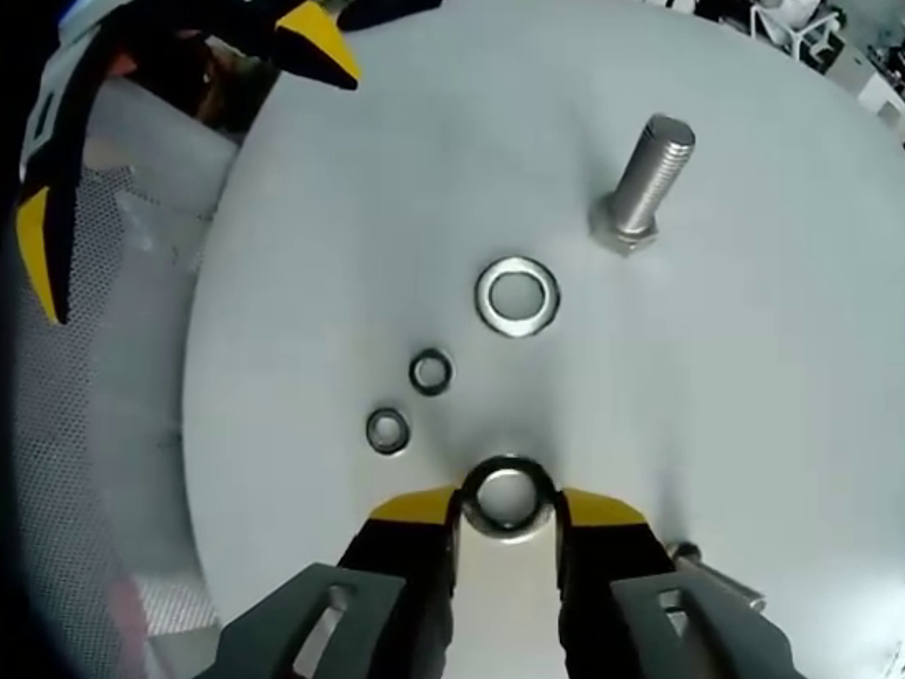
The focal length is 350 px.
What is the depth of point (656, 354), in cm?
13.7
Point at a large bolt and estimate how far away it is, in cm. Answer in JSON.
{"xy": [621, 217], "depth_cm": 13.3}
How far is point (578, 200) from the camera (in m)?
0.157
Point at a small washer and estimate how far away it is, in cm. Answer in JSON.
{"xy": [431, 357], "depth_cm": 13.7}
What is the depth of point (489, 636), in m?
0.106
